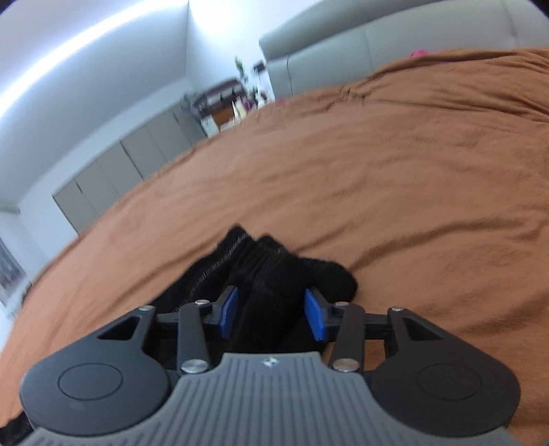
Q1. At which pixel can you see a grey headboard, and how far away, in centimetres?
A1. <377, 37>, 81 centimeters

